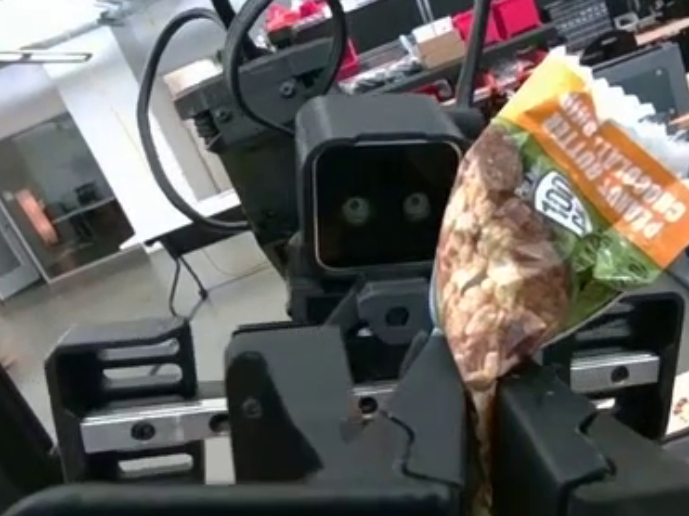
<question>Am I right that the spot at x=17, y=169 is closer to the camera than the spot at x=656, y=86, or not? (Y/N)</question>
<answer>N</answer>
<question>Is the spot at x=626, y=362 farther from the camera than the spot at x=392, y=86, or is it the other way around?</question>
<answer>the spot at x=392, y=86</answer>
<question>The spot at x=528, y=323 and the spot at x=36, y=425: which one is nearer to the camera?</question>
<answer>the spot at x=528, y=323</answer>
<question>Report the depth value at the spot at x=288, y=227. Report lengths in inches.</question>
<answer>9.5 inches</answer>
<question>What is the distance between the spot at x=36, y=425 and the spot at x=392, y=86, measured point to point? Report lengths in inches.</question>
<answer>66.5 inches</answer>
